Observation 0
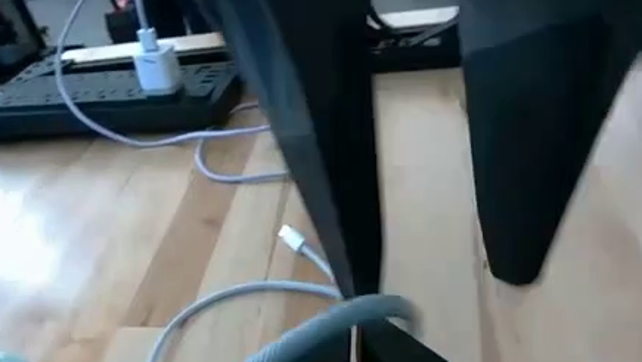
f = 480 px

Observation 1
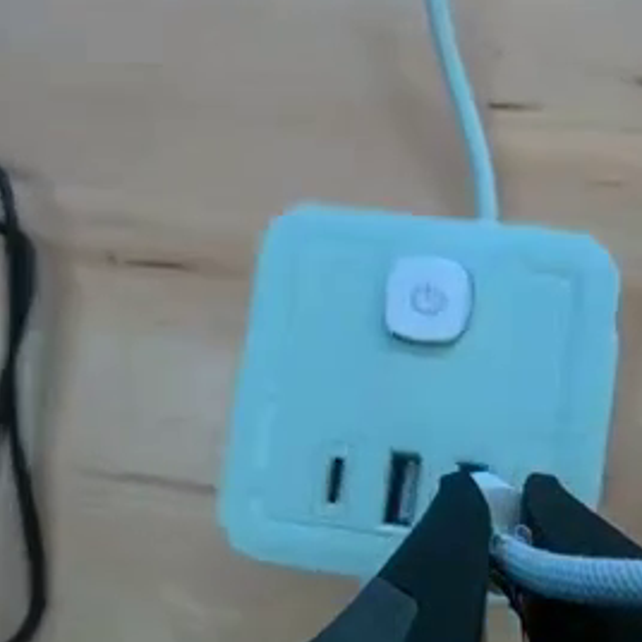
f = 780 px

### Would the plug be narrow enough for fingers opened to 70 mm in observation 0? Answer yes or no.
yes

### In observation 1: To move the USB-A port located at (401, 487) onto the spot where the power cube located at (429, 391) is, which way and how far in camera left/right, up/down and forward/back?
right by 5 mm, up by 17 mm and forward by 1 mm

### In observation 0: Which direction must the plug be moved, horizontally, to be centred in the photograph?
right

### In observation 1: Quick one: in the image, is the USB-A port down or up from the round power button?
down

